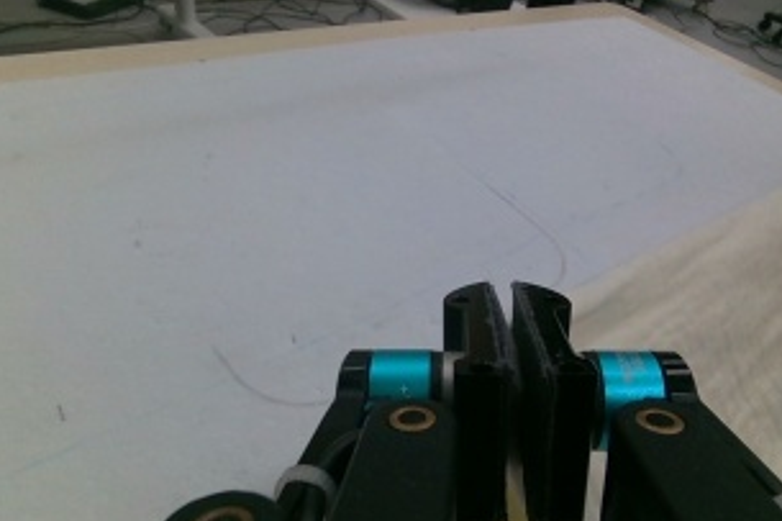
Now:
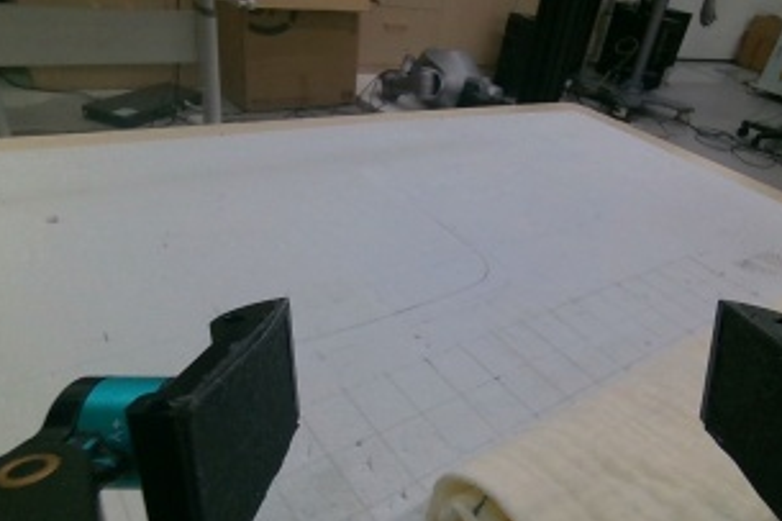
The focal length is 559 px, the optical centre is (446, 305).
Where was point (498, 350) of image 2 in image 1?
hidden
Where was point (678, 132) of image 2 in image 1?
[694, 25]
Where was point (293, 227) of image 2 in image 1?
[308, 204]
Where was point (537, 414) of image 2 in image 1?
hidden
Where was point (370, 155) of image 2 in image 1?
[393, 87]
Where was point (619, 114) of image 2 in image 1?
[634, 5]
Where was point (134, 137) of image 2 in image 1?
[85, 66]
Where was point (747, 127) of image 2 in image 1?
[769, 19]
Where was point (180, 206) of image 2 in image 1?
[154, 177]
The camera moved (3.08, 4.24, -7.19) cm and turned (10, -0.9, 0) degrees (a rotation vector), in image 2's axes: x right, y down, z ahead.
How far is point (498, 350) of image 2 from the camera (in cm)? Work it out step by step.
Same point in image 1: hidden, so can't triangulate
Depth by eye: about 25.1 cm
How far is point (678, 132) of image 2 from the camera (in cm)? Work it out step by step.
Same point in image 1: (694, 25)
Lens distortion: small
Without the rotation = (694, 25) rotated by (-10, 0.9, 0) degrees = (687, 137)
Parallax in x = 687 - 678 = 9 px, too small to triangulate
Depth by eye: about 319.3 cm
